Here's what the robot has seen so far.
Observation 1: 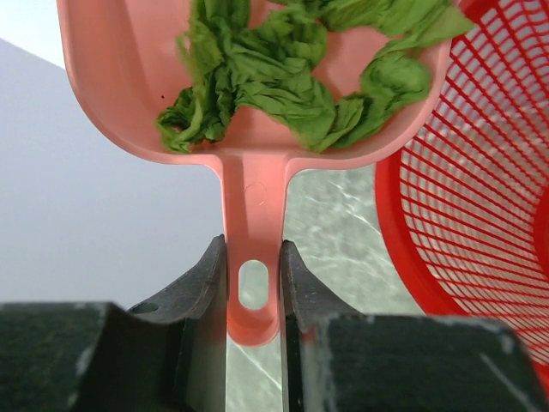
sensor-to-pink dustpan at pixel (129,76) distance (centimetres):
14.2
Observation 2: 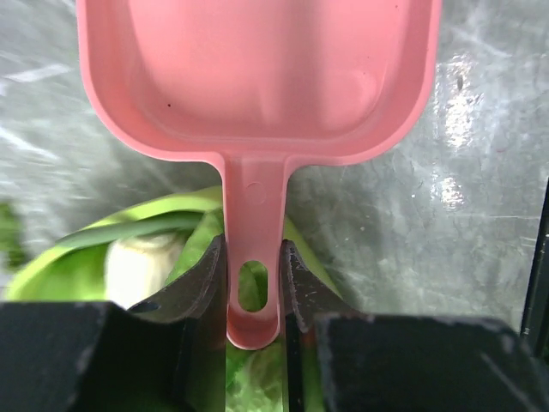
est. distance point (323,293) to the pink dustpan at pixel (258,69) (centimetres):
10.8
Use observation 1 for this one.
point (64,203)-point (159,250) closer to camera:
point (64,203)
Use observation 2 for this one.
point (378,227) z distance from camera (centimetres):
25.6
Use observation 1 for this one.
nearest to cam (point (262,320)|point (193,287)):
point (193,287)
